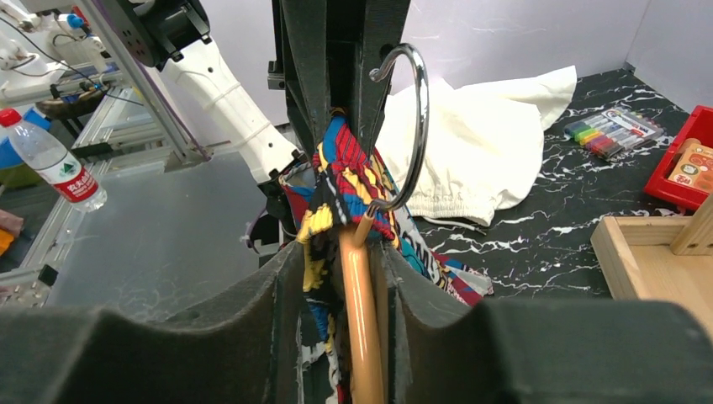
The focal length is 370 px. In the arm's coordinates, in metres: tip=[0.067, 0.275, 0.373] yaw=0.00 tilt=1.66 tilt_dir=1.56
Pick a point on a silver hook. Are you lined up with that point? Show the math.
Silver hook: at (375, 75)
Spot straight below the gripper: (338, 249)
Gap right in the image ≈ 0.023 m
Gap up in the image ≈ 0.075 m
Image right, in the arm's axes = (cos(yaw), sin(yaw)) = (cos(0.00), sin(0.00)) = (1.000, 0.000)
Image up, in the arm's axes = (-sin(yaw), cos(yaw)) = (0.000, 1.000)
Move = gap right · image right + gap up · image up = 0.023 · (1.000, 0.000) + 0.075 · (0.000, 1.000) = (0.023, 0.075) m
New position = tip + move = (0.067, 0.275) + (0.023, 0.075) = (0.090, 0.350) m
Length of the move = √(0.023² + 0.075²) = 0.078 m
Lined up (within 0.02 m)? 0.078 ≥ 0.02, so no
